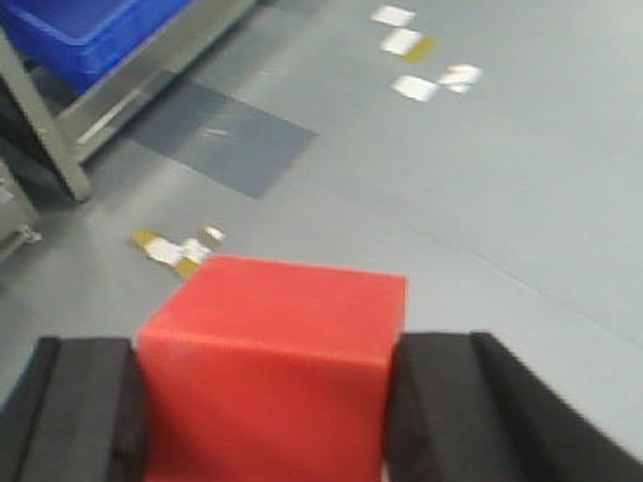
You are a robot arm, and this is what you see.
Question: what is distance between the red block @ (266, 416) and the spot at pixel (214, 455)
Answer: 0.01 meters.

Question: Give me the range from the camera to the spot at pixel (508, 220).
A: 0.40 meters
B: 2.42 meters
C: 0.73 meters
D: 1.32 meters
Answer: D

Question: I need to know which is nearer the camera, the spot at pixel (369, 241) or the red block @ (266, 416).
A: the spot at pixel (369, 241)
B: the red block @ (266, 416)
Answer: B

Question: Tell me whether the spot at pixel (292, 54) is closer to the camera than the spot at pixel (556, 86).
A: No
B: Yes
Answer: A

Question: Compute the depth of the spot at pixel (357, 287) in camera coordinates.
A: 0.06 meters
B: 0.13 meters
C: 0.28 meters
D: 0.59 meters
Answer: B

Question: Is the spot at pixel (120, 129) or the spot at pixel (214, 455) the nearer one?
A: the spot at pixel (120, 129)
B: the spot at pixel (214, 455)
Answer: B

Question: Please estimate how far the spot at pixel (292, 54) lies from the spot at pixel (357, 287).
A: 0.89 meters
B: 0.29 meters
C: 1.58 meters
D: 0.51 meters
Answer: C

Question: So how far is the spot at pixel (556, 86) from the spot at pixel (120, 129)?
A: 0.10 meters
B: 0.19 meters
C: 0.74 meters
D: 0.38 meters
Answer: C

